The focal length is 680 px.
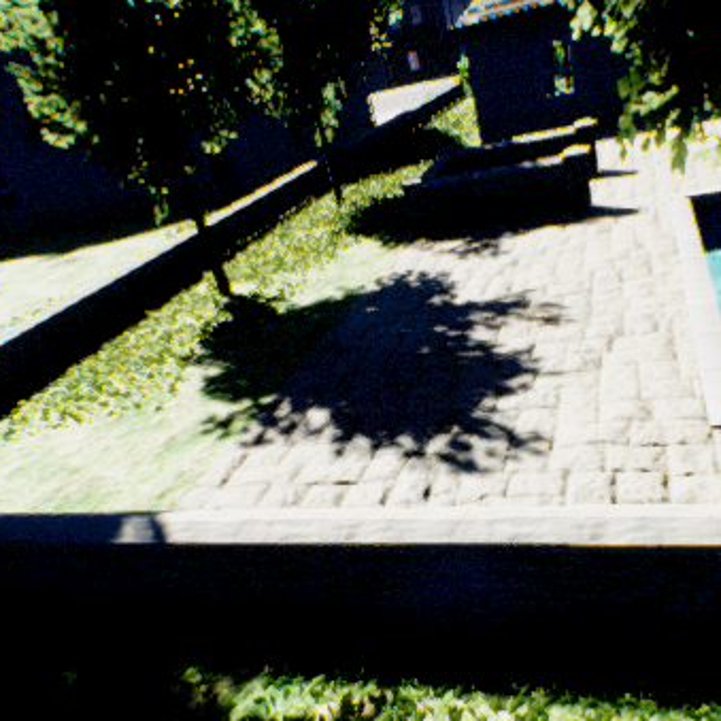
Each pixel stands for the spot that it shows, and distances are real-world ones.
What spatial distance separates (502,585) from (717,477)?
7.22 ft

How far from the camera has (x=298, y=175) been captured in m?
21.1

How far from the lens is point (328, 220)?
17759 millimetres

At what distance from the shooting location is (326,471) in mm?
6673

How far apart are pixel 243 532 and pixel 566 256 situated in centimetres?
789

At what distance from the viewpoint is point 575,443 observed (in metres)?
5.98

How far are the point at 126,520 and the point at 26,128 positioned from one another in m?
27.0

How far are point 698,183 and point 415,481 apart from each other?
987cm

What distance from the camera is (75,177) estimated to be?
28185 millimetres

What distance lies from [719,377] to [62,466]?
24.2 ft

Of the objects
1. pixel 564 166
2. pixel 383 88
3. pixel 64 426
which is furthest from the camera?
pixel 383 88

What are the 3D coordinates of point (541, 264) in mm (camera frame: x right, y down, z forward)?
(2881, -1465, 10716)

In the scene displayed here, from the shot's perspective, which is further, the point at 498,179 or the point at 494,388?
the point at 498,179

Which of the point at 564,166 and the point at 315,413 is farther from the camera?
the point at 564,166

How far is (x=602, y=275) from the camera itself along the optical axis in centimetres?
963

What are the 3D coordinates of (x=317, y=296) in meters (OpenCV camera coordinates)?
(-0.68, -1.05, 12.13)

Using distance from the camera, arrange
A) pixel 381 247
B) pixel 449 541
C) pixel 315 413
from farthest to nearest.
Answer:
pixel 381 247
pixel 315 413
pixel 449 541

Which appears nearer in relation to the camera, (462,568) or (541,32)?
(462,568)

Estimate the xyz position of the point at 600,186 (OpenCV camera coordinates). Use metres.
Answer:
(5.09, -3.60, 14.36)

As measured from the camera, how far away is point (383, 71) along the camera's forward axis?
67.5 m

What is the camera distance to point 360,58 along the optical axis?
1730cm

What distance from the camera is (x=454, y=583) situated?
13.7 feet

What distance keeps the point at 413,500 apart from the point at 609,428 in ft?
6.35
